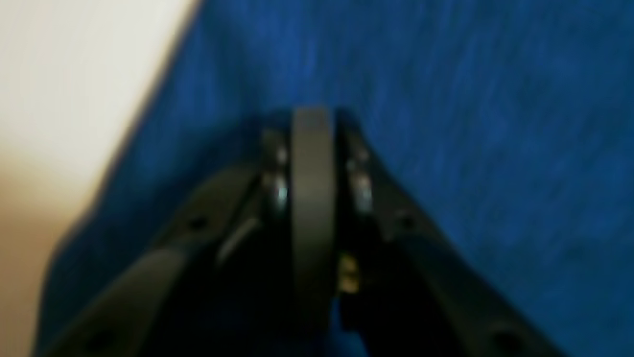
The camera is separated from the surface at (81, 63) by 13.6 cm.
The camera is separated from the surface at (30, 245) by 13.4 cm.
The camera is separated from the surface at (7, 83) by 13.9 cm.
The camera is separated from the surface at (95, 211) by 13.2 cm.
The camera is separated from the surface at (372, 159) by 10.3 cm.
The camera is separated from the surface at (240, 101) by 13.5 cm.
